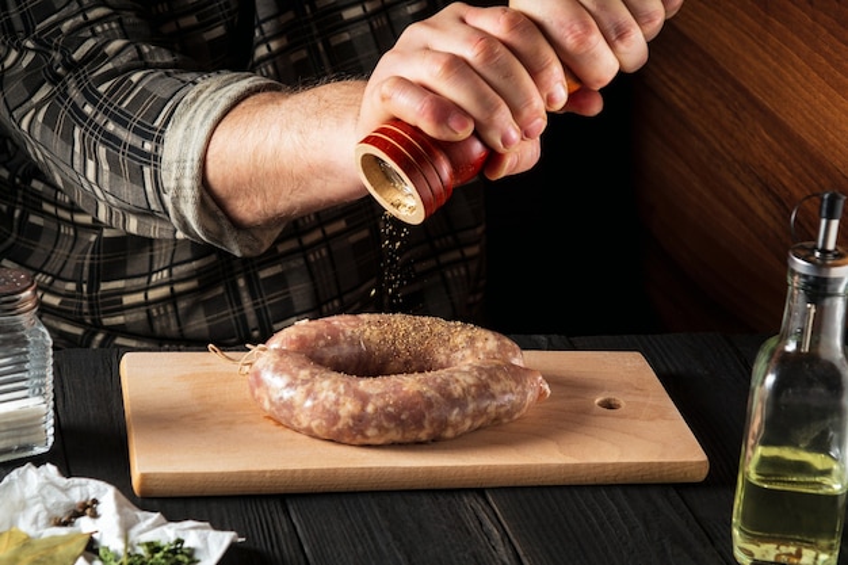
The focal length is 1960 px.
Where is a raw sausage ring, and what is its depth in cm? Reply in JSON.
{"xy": [392, 380], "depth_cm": 120.9}
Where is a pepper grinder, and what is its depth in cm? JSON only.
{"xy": [419, 167], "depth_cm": 113.4}
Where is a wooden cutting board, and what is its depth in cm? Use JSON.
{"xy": [531, 449], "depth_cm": 120.8}
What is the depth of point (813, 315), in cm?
107.5
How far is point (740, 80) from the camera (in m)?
1.704
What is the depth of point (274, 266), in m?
1.551
